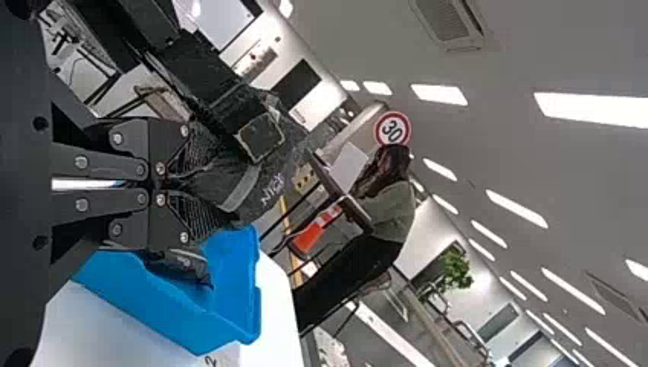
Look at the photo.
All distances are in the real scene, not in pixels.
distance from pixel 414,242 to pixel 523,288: 236.7 cm
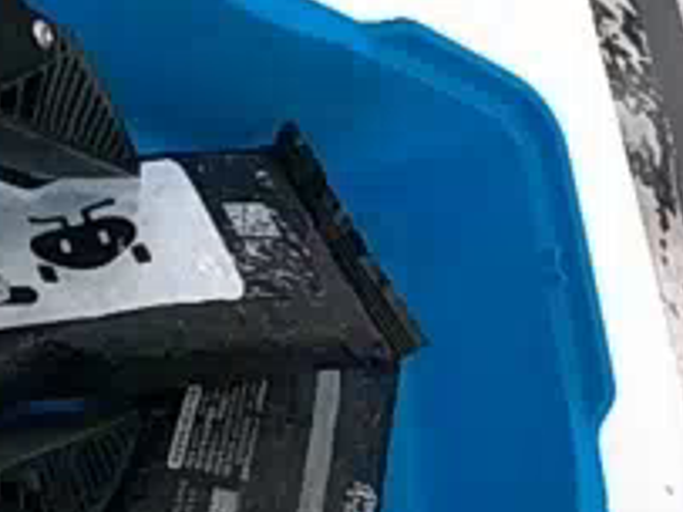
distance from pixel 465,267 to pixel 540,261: 2.8 cm
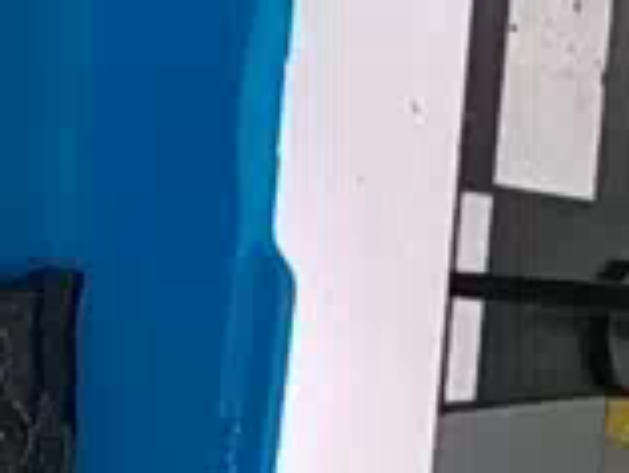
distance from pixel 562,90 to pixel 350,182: 173.6 cm
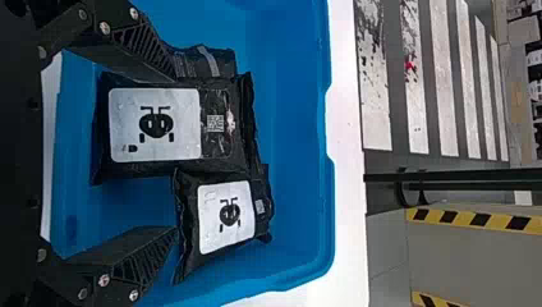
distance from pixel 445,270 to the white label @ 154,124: 236.8 cm
